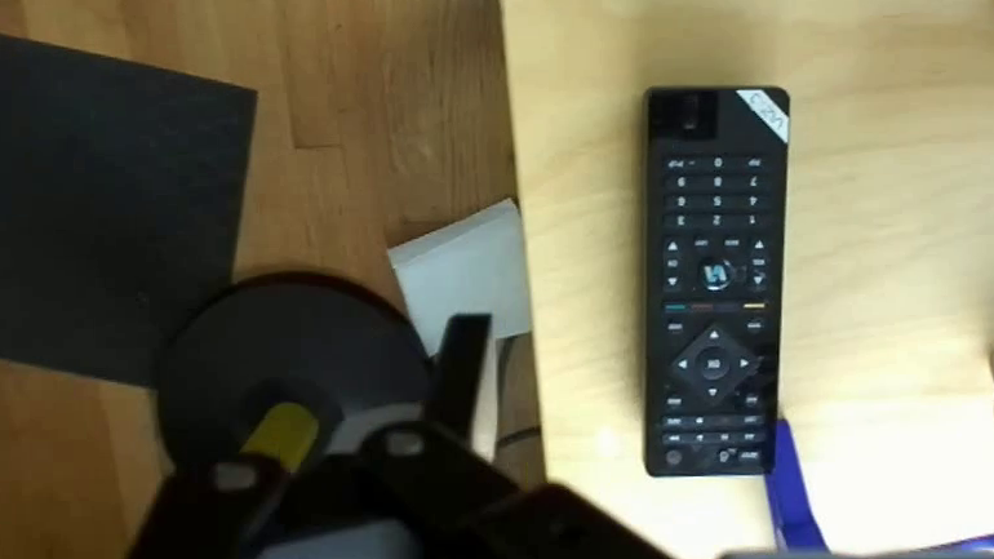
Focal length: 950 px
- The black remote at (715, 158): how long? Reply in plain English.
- Around 6 inches long.
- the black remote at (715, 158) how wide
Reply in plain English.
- I'd estimate 2 inches.
